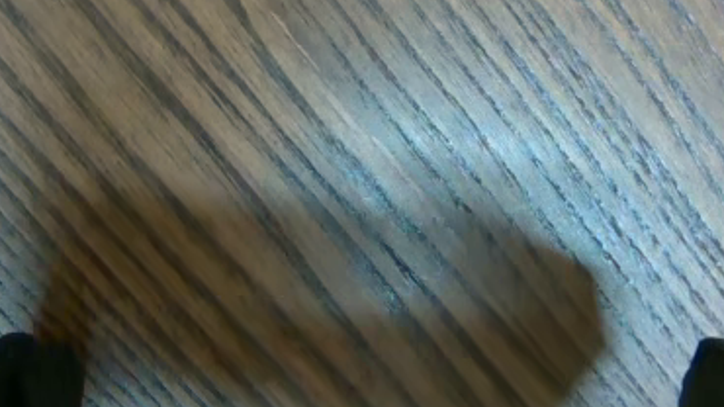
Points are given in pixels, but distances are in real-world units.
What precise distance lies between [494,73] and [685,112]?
0.036 metres

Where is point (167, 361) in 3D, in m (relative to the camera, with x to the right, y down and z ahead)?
(-0.030, 0.024, 0.101)

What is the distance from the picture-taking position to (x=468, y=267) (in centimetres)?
10.7

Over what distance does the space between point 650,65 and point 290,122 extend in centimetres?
6.2

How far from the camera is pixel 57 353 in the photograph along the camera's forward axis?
0.320ft

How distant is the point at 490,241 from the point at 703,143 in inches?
1.66

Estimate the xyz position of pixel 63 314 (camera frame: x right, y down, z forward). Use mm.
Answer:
(-45, 17, 97)

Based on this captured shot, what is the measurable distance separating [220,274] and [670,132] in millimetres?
80

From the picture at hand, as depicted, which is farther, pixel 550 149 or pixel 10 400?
pixel 550 149

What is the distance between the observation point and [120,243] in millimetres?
97

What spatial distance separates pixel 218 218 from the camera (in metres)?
0.099

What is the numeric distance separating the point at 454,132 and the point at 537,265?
0.027 meters

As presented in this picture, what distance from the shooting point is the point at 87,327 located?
98mm

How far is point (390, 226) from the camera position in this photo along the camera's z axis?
0.340ft

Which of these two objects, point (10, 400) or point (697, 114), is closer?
point (10, 400)

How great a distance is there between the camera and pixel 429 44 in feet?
0.328

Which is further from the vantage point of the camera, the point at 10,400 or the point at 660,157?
the point at 660,157

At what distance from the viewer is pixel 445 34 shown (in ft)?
0.329

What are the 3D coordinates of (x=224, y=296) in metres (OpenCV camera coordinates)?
(-0.022, 0.014, 0.101)

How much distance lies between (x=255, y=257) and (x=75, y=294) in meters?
0.028

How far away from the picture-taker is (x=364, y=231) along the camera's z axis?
10.3 cm
